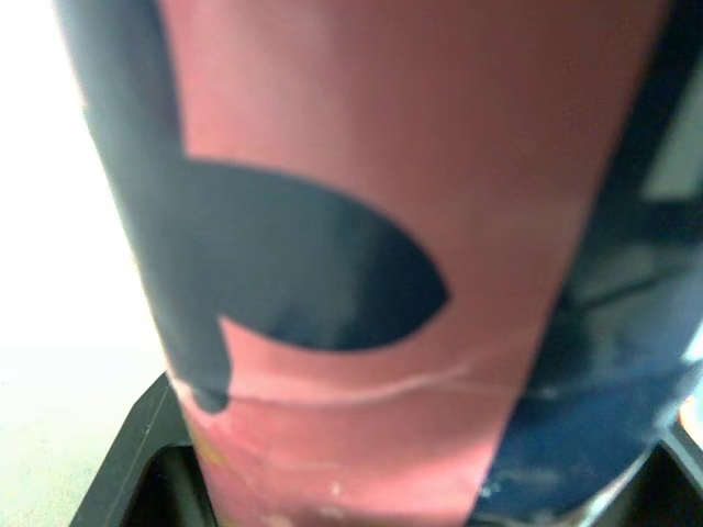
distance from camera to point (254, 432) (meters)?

0.06 m

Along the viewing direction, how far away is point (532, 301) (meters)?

0.04 m

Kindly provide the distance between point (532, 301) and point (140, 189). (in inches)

2 in

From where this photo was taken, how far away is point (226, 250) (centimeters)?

5 cm

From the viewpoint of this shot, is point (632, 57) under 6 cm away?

yes

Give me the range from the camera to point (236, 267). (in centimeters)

5 cm

